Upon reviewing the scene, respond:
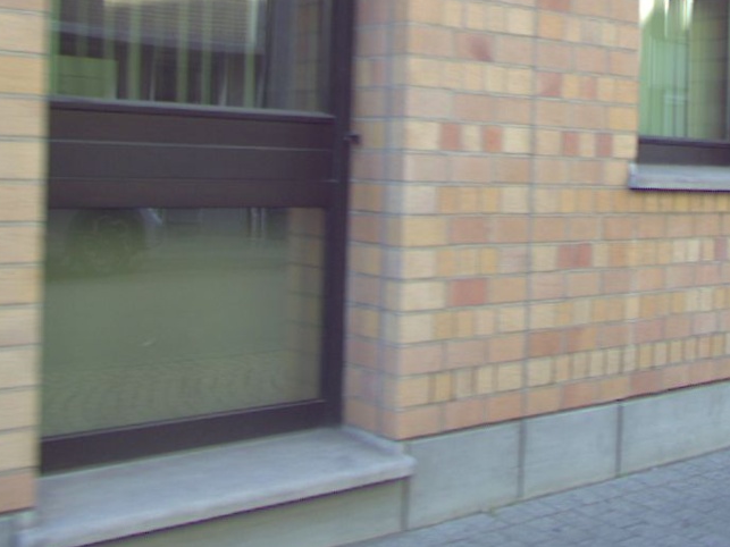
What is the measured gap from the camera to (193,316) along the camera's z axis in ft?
15.2

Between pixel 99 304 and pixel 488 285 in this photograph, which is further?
pixel 488 285

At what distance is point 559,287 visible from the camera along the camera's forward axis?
511 centimetres

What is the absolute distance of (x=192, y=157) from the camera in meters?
4.28

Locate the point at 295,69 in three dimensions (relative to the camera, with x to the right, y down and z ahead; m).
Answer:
(-0.29, -0.81, 4.62)

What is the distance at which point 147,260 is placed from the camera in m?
4.43

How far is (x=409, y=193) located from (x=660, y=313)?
5.84ft

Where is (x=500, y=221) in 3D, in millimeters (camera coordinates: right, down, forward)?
(588, -218, 4849)

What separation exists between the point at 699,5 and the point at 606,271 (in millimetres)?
2299

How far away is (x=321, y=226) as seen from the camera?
4.89 m

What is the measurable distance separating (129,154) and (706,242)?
3162 mm

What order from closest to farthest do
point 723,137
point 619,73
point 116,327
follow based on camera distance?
point 116,327, point 619,73, point 723,137

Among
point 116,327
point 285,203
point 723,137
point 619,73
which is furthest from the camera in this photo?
point 723,137

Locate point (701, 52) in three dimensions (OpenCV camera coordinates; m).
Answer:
(2.06, -1.30, 6.76)

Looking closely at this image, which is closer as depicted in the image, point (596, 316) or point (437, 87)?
point (437, 87)

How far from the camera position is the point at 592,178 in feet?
17.1

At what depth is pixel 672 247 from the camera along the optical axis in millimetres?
5665

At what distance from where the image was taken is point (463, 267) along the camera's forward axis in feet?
15.5

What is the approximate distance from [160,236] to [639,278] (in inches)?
94.2

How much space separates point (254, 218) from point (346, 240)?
1.32ft

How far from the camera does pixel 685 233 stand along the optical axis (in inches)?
224

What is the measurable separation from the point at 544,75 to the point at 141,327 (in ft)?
6.70

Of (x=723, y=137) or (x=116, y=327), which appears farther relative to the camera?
(x=723, y=137)
